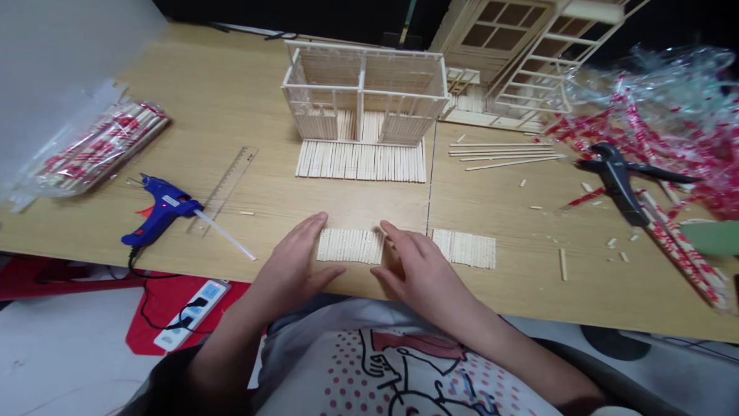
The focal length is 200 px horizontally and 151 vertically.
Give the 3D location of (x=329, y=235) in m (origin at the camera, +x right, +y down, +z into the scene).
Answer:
(-0.060, 0.053, 0.288)

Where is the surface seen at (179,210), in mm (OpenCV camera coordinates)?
(-269, 4, 256)

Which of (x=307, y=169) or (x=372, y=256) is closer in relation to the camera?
(x=372, y=256)

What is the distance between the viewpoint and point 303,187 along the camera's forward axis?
0.311 meters

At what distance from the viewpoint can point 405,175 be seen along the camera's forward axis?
33.6cm

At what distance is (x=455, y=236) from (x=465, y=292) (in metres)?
0.118

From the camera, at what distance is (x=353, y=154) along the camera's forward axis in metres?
0.336

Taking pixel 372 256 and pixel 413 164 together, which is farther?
pixel 413 164

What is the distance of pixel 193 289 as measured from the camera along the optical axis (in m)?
0.477

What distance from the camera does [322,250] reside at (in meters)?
0.279

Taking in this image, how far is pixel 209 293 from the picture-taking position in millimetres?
442

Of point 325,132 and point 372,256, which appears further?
point 325,132

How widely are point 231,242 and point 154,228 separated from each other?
10.7 centimetres

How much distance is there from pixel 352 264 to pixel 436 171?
24.5 cm

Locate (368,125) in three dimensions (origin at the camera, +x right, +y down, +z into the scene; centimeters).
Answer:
(-0.3, -19.4, 35.7)

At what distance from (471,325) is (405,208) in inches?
7.71

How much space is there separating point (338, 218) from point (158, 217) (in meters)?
0.249

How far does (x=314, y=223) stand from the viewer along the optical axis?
0.243m

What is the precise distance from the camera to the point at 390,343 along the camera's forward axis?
21.3cm

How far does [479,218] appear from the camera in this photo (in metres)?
0.332

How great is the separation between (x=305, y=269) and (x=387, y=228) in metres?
0.116
